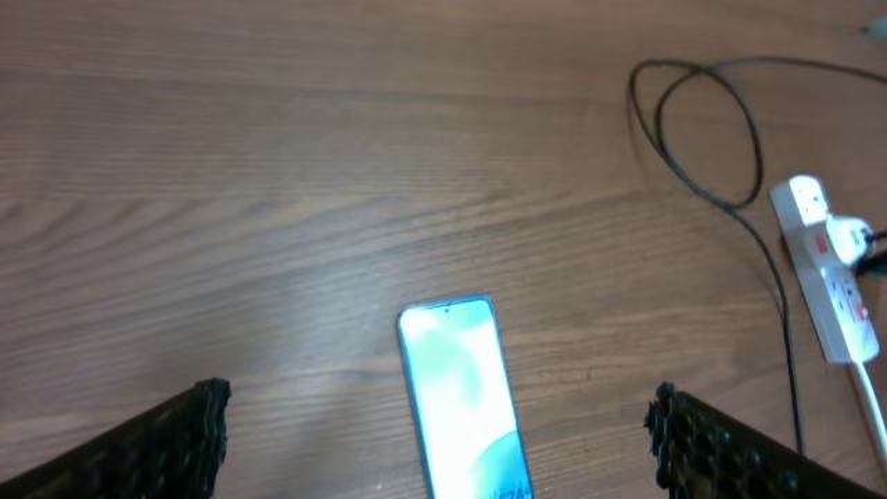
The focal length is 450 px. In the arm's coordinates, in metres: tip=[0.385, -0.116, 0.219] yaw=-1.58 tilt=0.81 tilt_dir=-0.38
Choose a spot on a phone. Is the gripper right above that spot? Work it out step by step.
Phone: at (453, 362)
Where the gripper would land: (319, 389)
Offset right in the image: about 0.094 m
Offset up in the image: about 0.020 m
Image right, in the arm's axes = (cos(yaw), sin(yaw)) = (cos(-1.58), sin(-1.58)) = (-0.009, -1.000)
Image up, in the arm's axes = (-sin(yaw), cos(yaw)) = (1.000, -0.009)
Move = offset right * image right + offset up * image up = 0.094 * (-0.009, -1.000) + 0.020 * (1.000, -0.009) = (0.019, -0.094) m
Goal = tip + move = (0.385, -0.116) + (0.019, -0.094) = (0.404, -0.210) m
Length of the move = sqrt(0.019^2 + (-0.094)^2) = 0.096 m
Lined up (within 0.02 m)? 0.096 >= 0.02, so no
